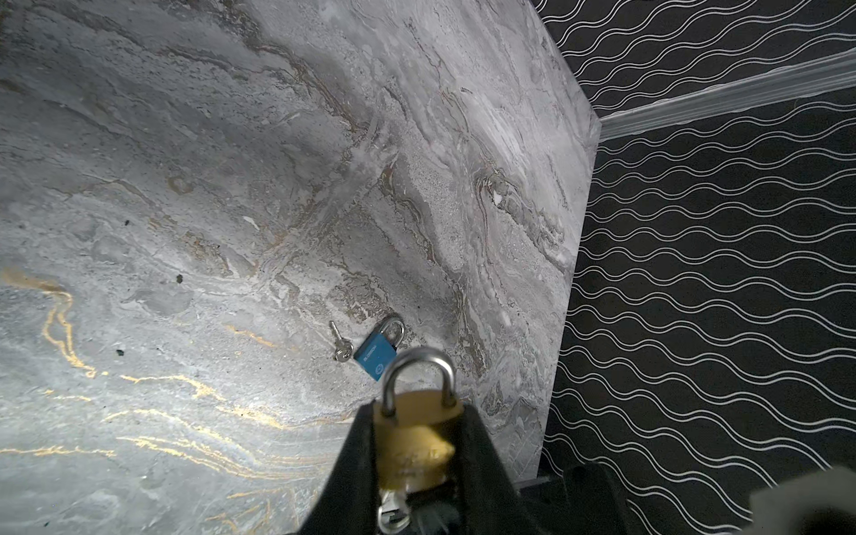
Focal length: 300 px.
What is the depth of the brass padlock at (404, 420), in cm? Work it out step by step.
Physical span ≈ 2.3 cm
Endpoints: (373, 420), (458, 420)
Span in pixels = 458 − 373 = 85 px
Distance from the camera = focal length × physical span / span in pixels = 300 × 2.3 / 85 = 8.1 cm
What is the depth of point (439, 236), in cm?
37.8
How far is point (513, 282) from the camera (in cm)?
48.5
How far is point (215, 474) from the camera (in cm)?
23.7
